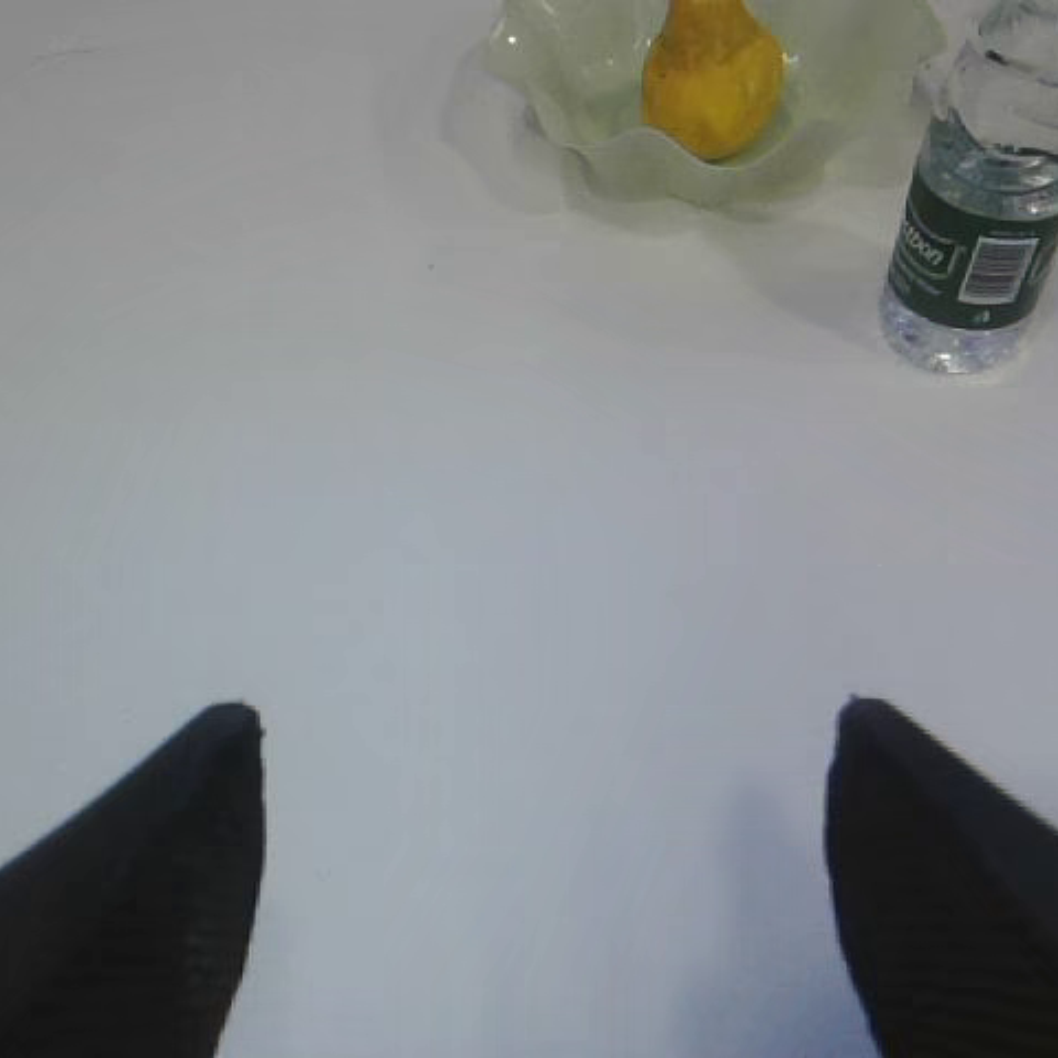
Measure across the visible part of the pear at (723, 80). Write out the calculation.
Actual size ~ 6.5 cm
Opposite edges: (643, 71), (781, 88)
Apparent size = sqrt((781 - 643)**2 + (88 - 71)**2) = 139 px
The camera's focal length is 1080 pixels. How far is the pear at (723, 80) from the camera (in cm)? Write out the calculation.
Distance from the camera = focal length * actual size / apparent size = 1080 * 6.5 / 139 = 50.5 cm
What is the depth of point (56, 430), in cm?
44.4
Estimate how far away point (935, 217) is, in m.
0.393
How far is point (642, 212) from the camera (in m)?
0.509
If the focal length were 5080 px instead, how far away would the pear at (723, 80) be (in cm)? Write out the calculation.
Distance from the camera = focal length * actual size / apparent size = 5080 * 6.5 / 139 = 237.6 cm
